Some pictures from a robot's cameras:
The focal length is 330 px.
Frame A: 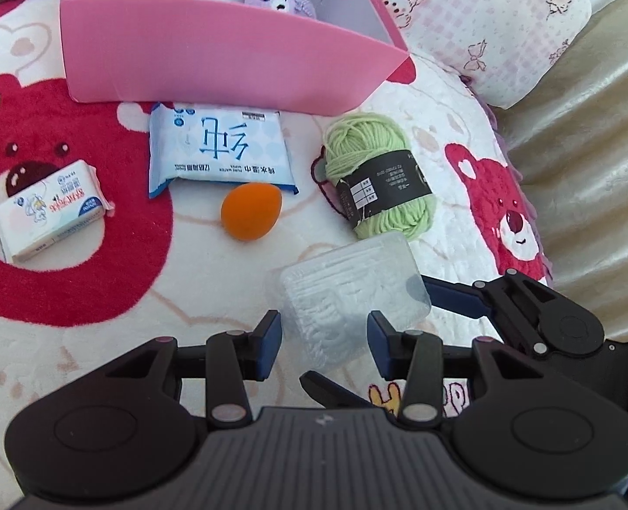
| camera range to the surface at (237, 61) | 219 millimeters. |
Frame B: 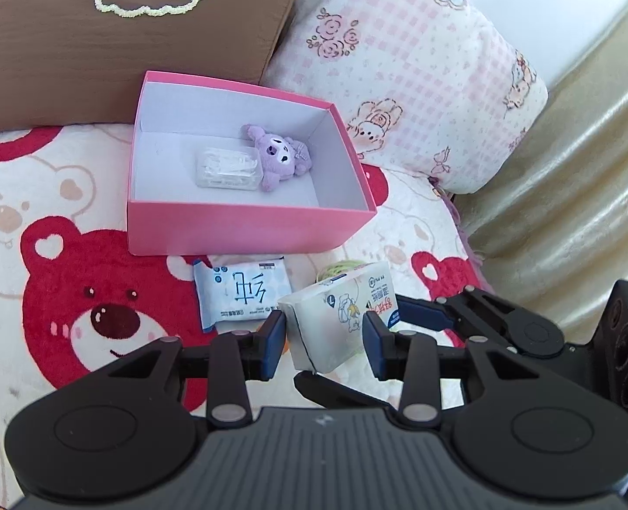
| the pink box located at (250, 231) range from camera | 354 millimeters. |
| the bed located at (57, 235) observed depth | 293 millimeters. |
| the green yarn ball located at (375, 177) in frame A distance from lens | 249 millimeters. |
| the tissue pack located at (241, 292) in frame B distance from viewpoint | 367 millimeters. |
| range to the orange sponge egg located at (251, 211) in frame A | 219 millimeters. |
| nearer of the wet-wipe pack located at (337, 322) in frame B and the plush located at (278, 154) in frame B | The wet-wipe pack. |
